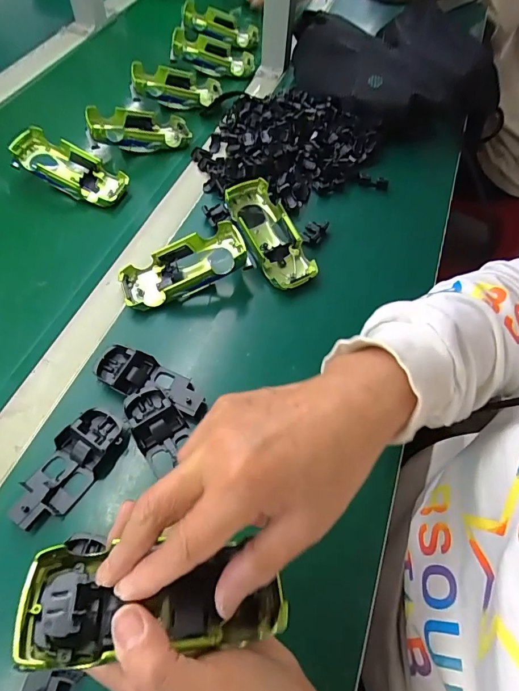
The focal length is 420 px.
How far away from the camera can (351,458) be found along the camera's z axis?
8.14 inches

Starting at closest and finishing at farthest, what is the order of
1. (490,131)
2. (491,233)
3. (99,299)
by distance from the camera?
(99,299), (490,131), (491,233)

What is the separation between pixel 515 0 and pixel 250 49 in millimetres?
444

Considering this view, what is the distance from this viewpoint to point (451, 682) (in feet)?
0.837

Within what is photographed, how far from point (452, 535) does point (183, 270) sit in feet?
1.132

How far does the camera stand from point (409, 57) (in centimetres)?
66.1

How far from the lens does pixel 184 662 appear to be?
18.9cm

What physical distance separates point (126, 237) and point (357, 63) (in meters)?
0.448

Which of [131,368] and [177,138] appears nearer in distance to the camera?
[131,368]

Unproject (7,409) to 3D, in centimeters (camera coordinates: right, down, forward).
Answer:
(-22.2, 5.7, 36.6)

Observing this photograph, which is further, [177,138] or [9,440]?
[177,138]

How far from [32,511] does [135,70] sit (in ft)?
2.009

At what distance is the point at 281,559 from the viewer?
203 millimetres

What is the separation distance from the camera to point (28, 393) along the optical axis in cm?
37.5

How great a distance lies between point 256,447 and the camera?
0.193m

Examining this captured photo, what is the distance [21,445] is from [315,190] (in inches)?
16.99

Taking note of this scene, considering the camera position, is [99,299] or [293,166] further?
[293,166]

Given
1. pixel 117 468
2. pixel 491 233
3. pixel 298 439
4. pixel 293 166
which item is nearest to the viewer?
pixel 298 439

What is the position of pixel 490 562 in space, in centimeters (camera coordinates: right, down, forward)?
(13.6, 12.8, 24.5)

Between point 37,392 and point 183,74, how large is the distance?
540mm

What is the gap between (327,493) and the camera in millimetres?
202

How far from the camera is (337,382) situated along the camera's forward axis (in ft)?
0.764

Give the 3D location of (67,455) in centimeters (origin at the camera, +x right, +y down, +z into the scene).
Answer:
(-15.9, 9.1, 34.5)
